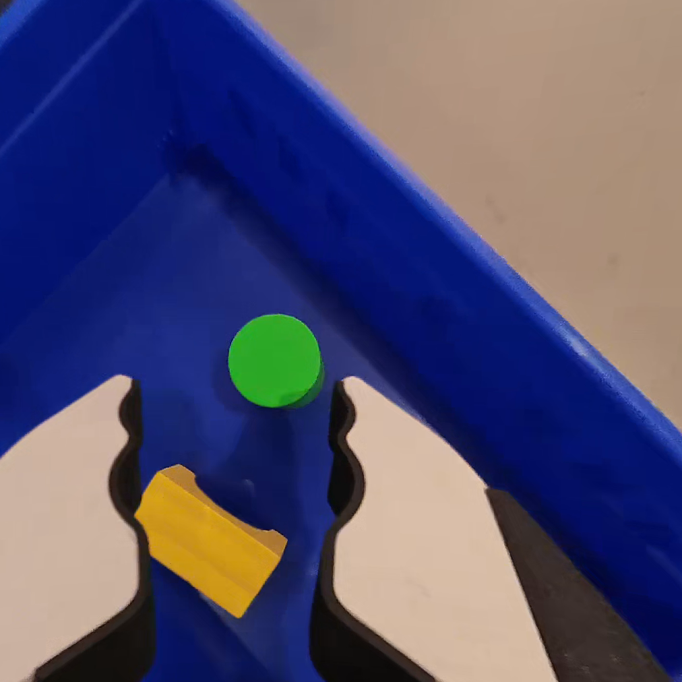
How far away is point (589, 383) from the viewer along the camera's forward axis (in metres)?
0.146

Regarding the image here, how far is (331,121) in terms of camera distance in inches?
5.98

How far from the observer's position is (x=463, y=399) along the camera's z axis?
0.222 m

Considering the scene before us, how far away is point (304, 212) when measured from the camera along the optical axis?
0.696 ft

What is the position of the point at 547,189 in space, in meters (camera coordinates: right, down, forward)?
(0.079, -0.058, 0.254)

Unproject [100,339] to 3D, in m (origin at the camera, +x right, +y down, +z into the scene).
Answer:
(-0.116, 0.000, 0.242)

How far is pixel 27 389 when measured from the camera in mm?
237

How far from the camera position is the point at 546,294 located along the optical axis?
24.8cm

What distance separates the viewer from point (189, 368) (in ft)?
0.788

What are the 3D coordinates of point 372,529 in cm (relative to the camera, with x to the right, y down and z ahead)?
(0.4, 3.0, 8.3)

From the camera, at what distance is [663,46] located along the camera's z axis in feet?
0.861

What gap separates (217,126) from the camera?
0.218 meters
